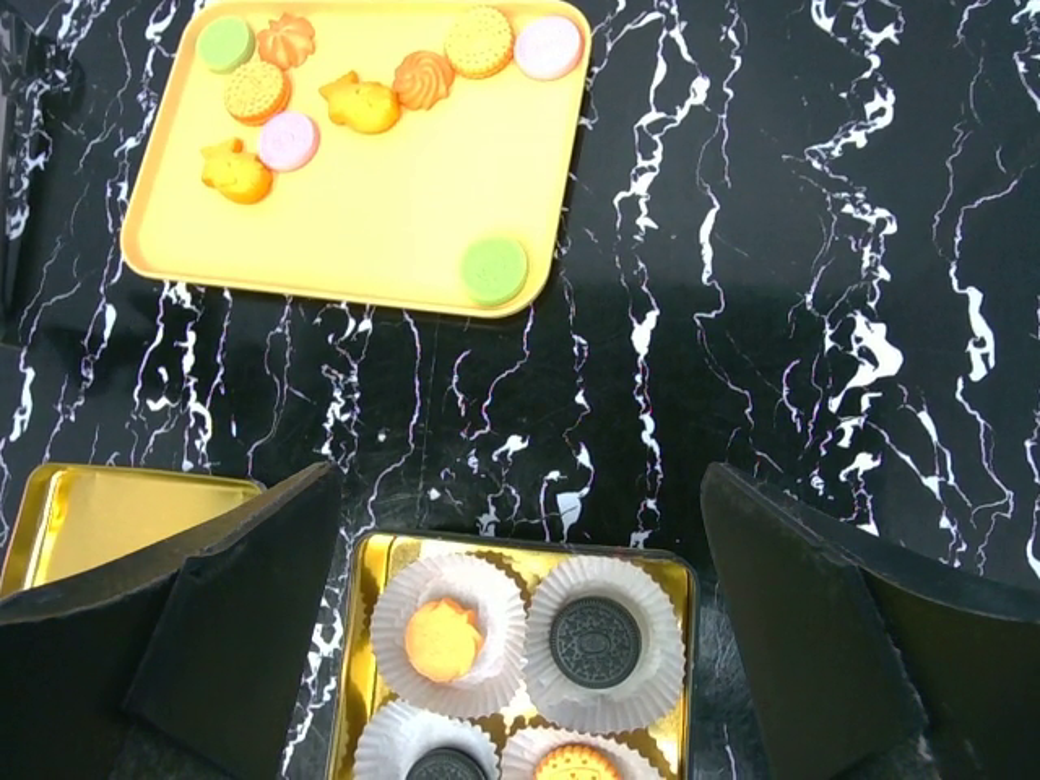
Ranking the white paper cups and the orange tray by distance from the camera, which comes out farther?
Farther: the orange tray
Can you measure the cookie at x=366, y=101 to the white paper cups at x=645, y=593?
They're about 35.4 centimetres apart.
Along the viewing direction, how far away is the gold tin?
Maybe 34.1 centimetres.
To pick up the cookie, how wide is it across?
I'd say 3.3 centimetres.
